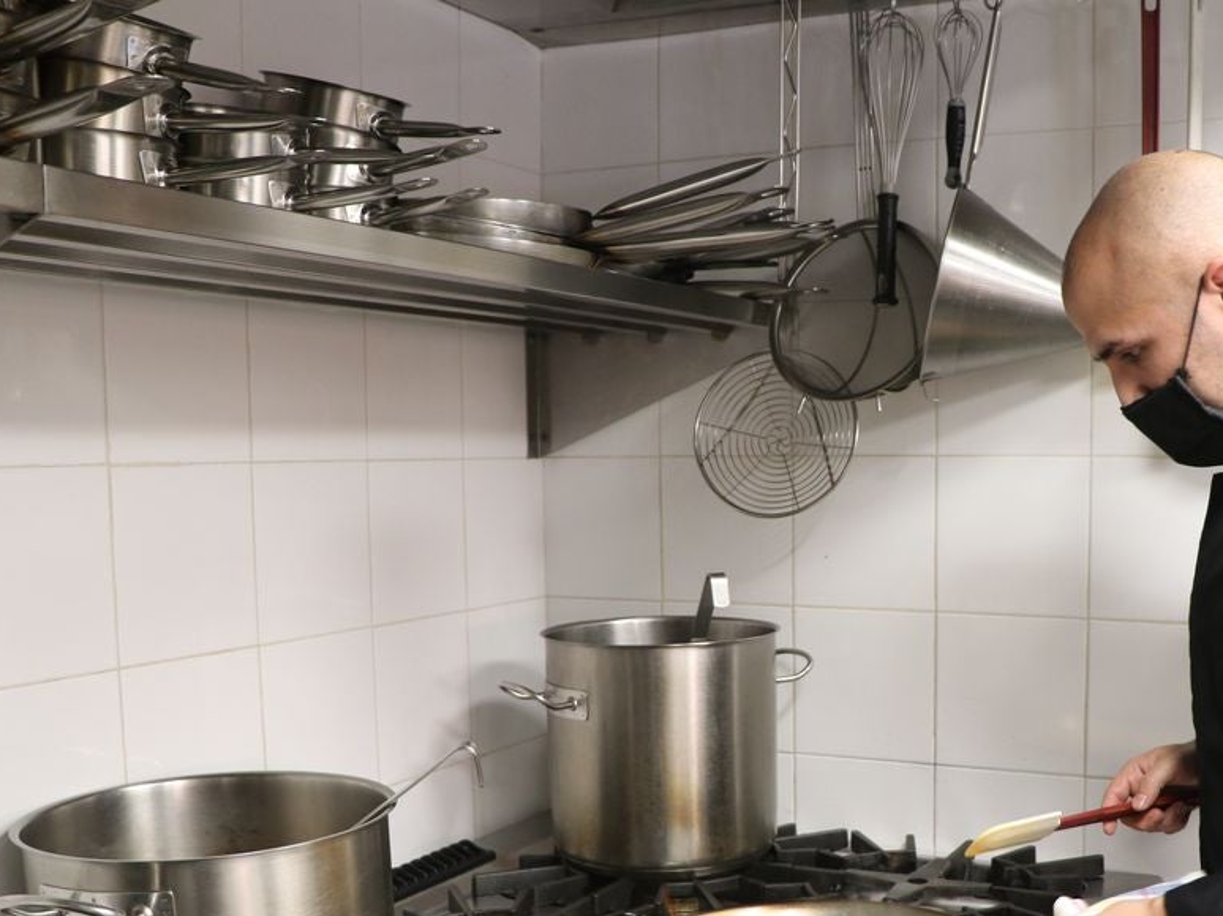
What is the distance between the camera and the wooden-handled spoon? No need to be exact. Spell it out. -> two hundred twenty-eight centimetres
Tell me the distance from the camera to the pot with metal ladle near (212, 910). No need to be exact. Spell it out. -> two hundred one centimetres
Compute the norm of the vector from point (389, 461) to the pot with metal ladle near (212, 910). No need to be exact. Spell it out. -> eighty-six centimetres
